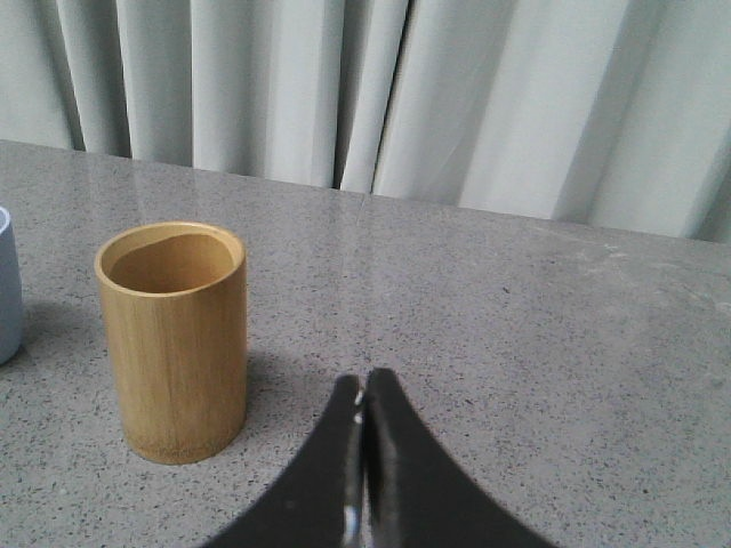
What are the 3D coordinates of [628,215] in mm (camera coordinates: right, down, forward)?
(347, -59, 738)

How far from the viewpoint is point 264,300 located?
50.8 cm

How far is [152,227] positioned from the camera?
0.344 meters

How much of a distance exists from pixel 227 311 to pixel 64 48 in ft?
1.901

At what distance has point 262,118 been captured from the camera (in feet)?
2.412

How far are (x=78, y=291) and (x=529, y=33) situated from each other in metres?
0.546

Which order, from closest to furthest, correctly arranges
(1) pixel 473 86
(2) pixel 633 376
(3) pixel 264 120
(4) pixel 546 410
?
(4) pixel 546 410 → (2) pixel 633 376 → (1) pixel 473 86 → (3) pixel 264 120

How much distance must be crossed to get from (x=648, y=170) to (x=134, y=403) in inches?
25.47

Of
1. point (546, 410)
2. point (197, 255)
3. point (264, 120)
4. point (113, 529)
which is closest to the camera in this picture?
point (113, 529)

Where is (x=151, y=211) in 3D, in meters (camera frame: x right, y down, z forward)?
(-0.235, -0.055, 0.629)

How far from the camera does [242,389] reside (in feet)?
1.191

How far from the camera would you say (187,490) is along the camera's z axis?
335mm

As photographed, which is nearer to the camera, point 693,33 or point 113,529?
point 113,529

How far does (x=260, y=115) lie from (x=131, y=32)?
17.6 cm

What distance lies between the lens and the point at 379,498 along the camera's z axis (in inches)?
3.34

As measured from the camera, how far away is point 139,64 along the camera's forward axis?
70.0cm

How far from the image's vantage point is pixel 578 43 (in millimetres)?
626

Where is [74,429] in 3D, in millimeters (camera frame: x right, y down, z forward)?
(-184, 108, 364)

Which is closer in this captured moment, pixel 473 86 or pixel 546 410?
pixel 546 410

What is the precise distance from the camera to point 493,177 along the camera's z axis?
2.425ft

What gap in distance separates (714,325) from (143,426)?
1.694 ft

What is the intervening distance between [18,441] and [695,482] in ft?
1.440

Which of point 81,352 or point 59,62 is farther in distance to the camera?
point 59,62
